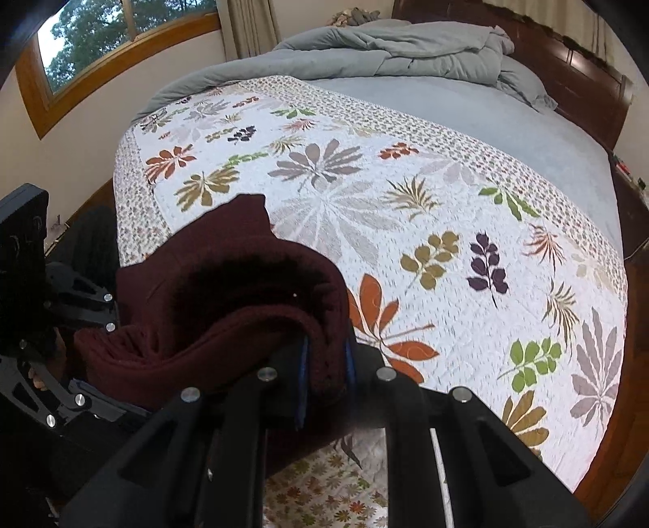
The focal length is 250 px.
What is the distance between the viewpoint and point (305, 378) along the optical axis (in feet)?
0.263

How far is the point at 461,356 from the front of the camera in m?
0.219

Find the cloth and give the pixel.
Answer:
(226, 291)

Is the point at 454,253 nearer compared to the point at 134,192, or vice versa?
the point at 454,253

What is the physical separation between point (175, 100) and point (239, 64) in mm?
340

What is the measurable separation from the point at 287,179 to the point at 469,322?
356 millimetres

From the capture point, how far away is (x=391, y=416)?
2.39 inches

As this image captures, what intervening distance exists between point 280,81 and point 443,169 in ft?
2.519

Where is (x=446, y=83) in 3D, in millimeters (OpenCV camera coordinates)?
(518, -789, 755)

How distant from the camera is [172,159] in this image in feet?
1.656

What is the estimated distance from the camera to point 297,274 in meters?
0.117

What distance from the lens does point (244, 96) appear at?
0.729 meters

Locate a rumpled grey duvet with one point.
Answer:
[389, 48]

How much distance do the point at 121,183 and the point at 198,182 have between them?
347mm

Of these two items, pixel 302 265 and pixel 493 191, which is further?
pixel 493 191

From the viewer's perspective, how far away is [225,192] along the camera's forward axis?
40.4 centimetres

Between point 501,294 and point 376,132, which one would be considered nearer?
point 501,294

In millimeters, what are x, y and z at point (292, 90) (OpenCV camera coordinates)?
(-122, -644, 731)

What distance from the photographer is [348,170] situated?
0.410 m
